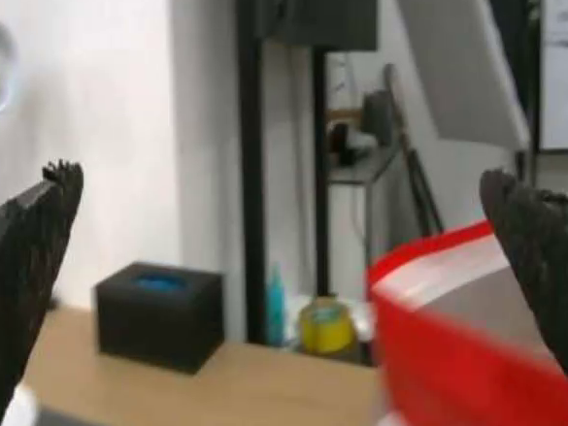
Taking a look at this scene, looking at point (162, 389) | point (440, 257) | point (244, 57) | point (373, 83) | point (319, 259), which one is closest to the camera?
point (440, 257)

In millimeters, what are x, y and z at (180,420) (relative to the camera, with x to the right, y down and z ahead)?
(-148, 220, 665)

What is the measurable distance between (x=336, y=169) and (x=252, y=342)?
1.068 metres

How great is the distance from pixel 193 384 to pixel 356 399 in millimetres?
250

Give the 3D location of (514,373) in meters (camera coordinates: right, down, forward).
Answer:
(0.073, 0.038, 0.159)

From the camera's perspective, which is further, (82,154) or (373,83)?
(373,83)

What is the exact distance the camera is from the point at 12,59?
0.836 metres

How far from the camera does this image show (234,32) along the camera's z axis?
1.026 metres

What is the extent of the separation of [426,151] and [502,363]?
108.81 inches

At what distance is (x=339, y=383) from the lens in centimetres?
74.5

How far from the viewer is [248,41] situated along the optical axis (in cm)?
90.9

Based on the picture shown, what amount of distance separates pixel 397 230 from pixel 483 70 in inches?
52.99

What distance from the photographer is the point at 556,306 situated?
4.09 inches

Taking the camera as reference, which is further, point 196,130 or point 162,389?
point 196,130

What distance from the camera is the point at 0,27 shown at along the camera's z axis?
0.800 metres

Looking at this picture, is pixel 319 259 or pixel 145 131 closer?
pixel 145 131

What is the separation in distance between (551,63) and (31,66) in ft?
7.780

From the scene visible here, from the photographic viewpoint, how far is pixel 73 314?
3.179ft

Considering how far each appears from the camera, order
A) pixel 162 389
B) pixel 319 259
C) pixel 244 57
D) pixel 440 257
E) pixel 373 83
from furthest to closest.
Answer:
pixel 373 83, pixel 319 259, pixel 244 57, pixel 162 389, pixel 440 257

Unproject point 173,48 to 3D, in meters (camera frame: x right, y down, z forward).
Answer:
(-0.204, -0.228, 0.841)

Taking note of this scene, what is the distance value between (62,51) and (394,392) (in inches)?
35.88

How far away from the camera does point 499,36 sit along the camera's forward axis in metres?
1.565

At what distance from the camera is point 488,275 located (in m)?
0.315
